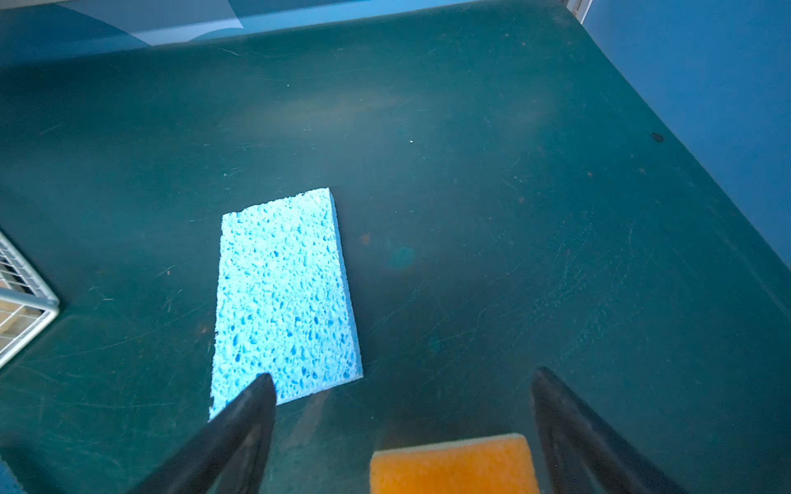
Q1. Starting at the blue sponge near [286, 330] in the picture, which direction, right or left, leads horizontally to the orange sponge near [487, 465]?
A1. Right.

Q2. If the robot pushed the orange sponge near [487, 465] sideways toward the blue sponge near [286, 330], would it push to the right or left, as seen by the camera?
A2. Left.

